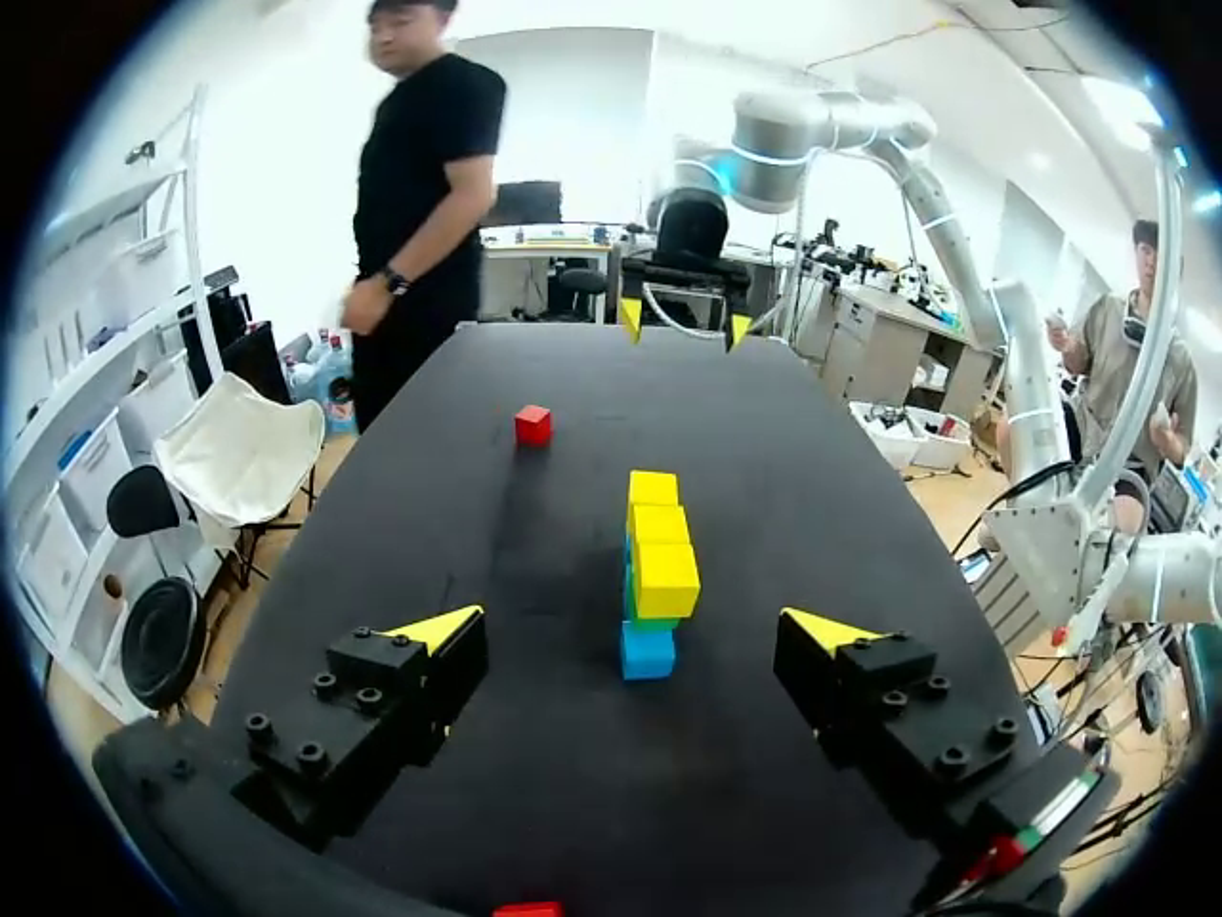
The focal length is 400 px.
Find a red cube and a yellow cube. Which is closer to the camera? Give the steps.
Red cube: pixel (531, 421), depth ≈ 42.0 cm
Yellow cube: pixel (663, 568), depth ≈ 20.6 cm
Depths: 20.6 < 42.0
Closer to the camera: yellow cube
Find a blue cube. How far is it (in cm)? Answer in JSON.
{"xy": [646, 650], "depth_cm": 22.6}
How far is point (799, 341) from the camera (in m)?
2.398
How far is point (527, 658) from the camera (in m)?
0.245
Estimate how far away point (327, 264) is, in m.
1.827
